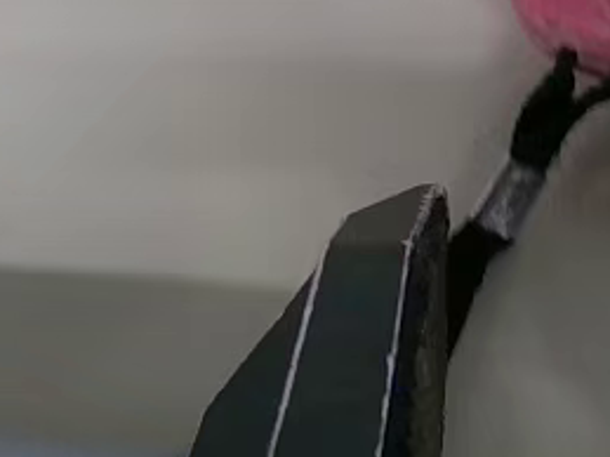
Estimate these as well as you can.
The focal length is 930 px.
Tell me the distance from the viewpoint to the spot at (x=17, y=175). Report lengths in meters. Roughly is fine. -> 0.12 m.
What's the length of the vector from the spot at (x=547, y=288) to the spot at (x=17, y=175) (meters)? Roughly is fine. -> 0.07 m.
How far from the camera would you say the spot at (x=392, y=378) is (meters)? Roughly is fine. -> 0.07 m.
What distance is the spot at (x=239, y=255) from the camera at (meters)? Roughly is fine. -> 0.11 m.
At what distance from the camera does the spot at (x=380, y=71) appear (meters)? Roughly is fine. -> 0.11 m.
How far back from the lens is the spot at (x=547, y=288) (meters)? Roughly is fine. -> 0.10 m.
How far is the spot at (x=392, y=378) away from the spot at (x=239, y=255) (meters)? Roughly is fine. -> 0.05 m.
